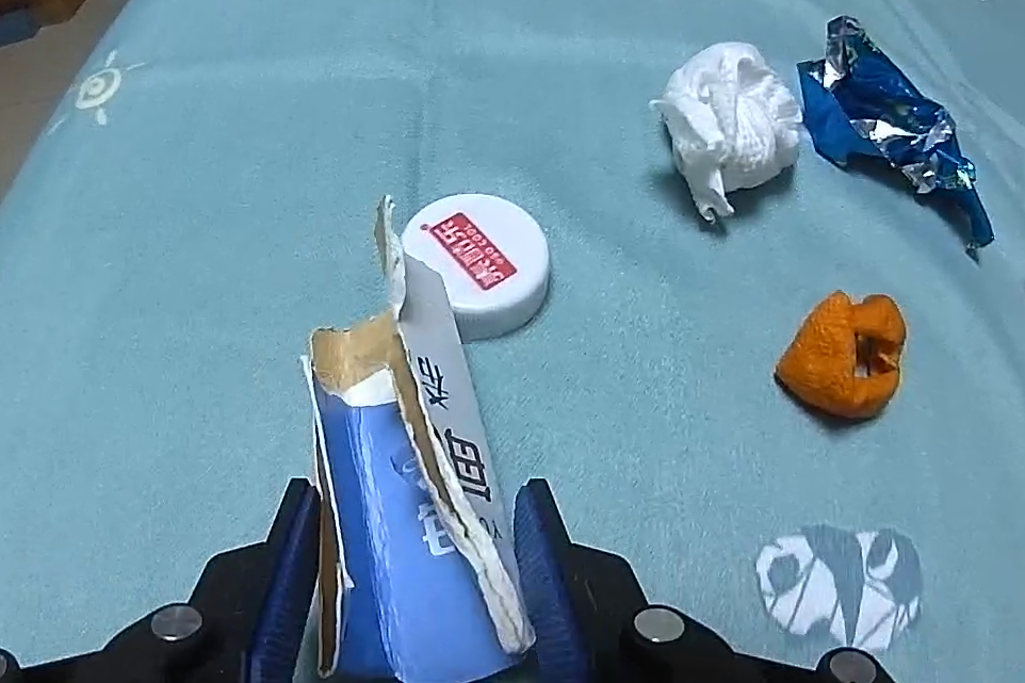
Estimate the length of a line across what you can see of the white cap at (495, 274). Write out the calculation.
Physical size ≈ 3.9 cm
Edge pixels: (444, 198), (526, 321)
Size in pixels = √((526 − 444)² + (321 − 198)²) = 148 px
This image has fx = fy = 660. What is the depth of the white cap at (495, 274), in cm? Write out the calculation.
Depth = focal length × physical size ÷ size in pixels = 660 × 3.9 ÷ 148 = 17.4 cm
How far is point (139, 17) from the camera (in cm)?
25.7
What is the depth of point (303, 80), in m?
0.219
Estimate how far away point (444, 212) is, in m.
0.169
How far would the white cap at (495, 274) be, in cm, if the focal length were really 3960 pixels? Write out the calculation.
Depth = focal length × physical size ÷ size in pixels = 3960 × 3.9 ÷ 148 = 104.4 cm
